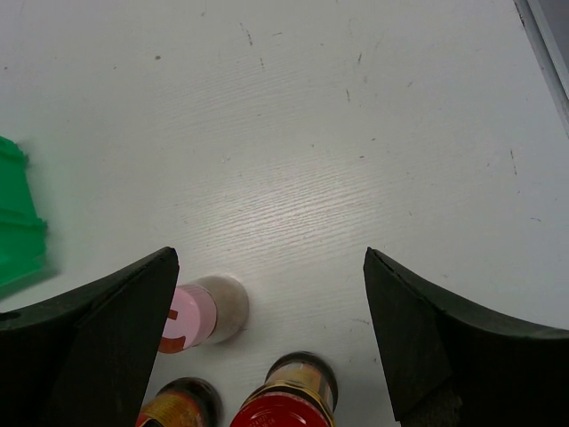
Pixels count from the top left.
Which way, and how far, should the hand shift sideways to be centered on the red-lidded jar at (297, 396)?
Around 0.014 m right.
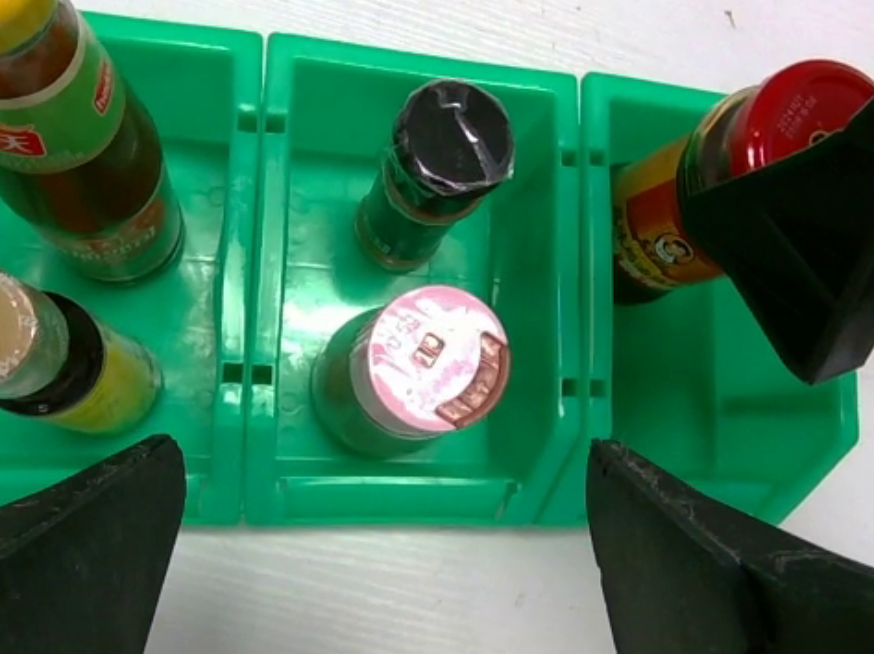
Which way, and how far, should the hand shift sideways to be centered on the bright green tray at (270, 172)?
Around 0.043 m left.
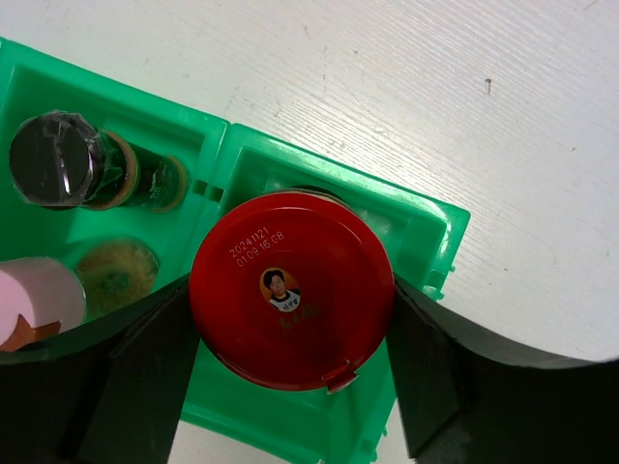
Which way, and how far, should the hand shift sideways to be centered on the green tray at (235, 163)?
Around 0.029 m left.
